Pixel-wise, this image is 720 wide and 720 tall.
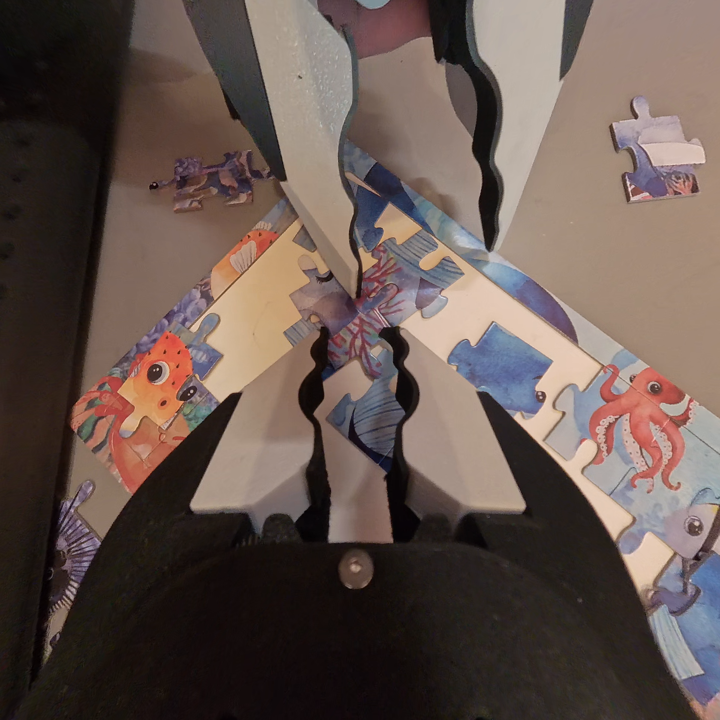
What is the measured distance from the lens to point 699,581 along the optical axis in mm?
127

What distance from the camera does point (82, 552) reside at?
0.148 m

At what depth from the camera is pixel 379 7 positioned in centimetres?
9.3

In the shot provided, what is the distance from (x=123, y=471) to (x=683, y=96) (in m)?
0.357

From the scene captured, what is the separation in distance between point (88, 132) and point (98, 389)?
14.6 cm

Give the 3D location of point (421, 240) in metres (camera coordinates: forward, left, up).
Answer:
(0.162, -0.033, 0.064)

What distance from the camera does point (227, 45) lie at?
76 millimetres

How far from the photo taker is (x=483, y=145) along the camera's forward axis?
0.109 m

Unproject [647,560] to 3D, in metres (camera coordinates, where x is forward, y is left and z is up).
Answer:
(0.130, -0.124, -0.087)

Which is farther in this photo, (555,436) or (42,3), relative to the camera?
(42,3)

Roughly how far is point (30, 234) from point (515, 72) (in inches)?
8.78

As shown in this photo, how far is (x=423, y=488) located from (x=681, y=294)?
0.574ft

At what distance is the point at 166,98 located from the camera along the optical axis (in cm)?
18.9

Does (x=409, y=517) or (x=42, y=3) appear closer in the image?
(x=409, y=517)

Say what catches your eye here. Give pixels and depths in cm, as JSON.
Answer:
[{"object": "board", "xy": [253, 311], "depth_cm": 16.3}]

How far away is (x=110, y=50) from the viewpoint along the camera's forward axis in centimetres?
18.6

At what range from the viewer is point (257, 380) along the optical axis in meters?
0.098

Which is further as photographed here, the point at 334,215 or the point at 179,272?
the point at 179,272
